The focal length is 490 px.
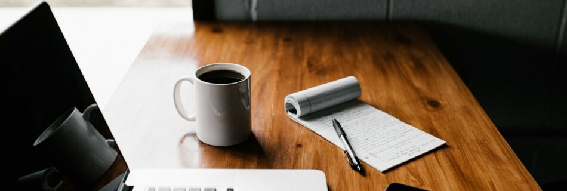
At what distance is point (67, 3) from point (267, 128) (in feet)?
4.12

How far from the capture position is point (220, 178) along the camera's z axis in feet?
2.30

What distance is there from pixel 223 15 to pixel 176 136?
0.76 meters

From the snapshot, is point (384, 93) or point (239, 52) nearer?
point (384, 93)

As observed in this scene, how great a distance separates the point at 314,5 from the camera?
1.50m

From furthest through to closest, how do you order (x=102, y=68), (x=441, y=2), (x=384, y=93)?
1. (x=102, y=68)
2. (x=441, y=2)
3. (x=384, y=93)

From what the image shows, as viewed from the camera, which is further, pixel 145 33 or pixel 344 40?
pixel 145 33

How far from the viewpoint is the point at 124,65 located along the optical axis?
1.85 metres

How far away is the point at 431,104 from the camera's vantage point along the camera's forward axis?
37.4 inches

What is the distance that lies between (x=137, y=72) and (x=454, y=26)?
39.3 inches

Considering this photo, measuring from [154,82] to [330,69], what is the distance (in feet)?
1.29

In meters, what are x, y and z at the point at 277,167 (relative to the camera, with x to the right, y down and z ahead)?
(-0.01, 0.11, 0.74)

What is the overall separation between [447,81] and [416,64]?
0.38ft

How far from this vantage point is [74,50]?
1.88 meters

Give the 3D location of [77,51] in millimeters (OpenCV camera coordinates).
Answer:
(-789, -170, 1869)

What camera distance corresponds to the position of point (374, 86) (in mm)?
1040

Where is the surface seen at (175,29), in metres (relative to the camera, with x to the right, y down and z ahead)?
(-0.30, -0.19, 1.38)

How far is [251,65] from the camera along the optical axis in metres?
1.14

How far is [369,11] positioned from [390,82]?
51 centimetres

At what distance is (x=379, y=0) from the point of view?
1492mm

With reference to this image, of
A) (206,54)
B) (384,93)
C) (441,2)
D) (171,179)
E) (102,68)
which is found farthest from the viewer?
(102,68)

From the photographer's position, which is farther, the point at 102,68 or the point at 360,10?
the point at 102,68

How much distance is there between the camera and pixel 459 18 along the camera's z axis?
1533 millimetres
